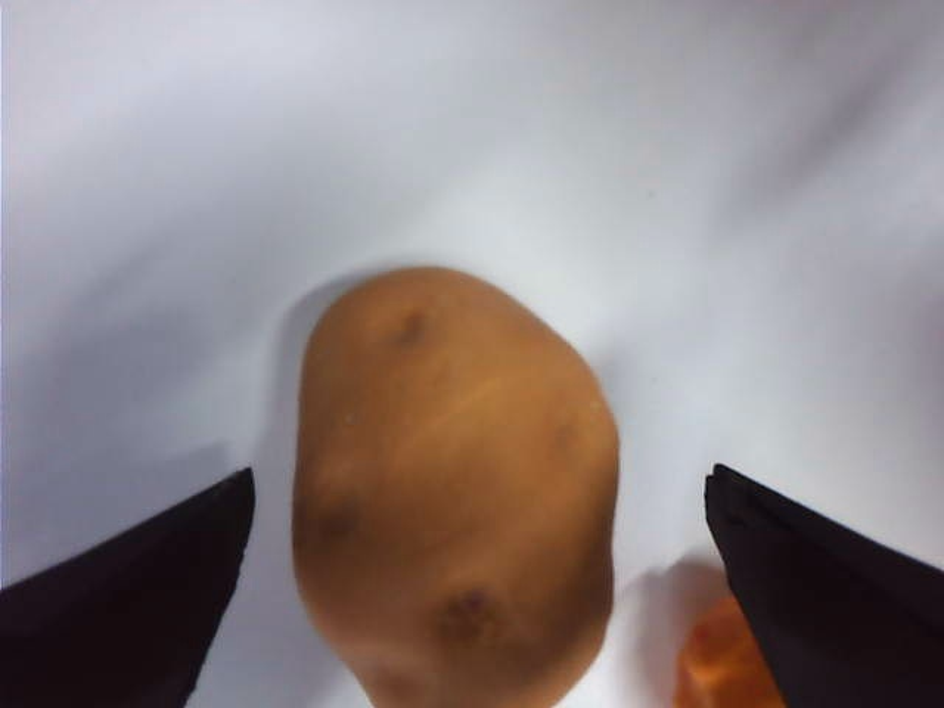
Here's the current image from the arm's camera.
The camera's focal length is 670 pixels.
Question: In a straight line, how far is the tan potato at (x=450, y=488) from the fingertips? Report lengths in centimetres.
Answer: about 2.0 centimetres

